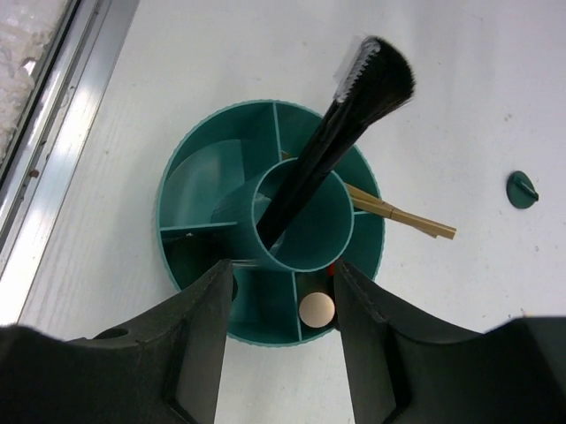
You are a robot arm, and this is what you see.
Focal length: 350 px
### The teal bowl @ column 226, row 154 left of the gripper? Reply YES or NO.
YES

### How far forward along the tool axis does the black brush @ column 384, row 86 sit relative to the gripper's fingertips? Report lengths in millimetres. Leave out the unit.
56

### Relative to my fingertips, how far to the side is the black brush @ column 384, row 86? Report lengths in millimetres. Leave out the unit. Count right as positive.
43

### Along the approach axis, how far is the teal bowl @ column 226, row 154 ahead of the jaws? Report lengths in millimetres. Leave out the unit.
133

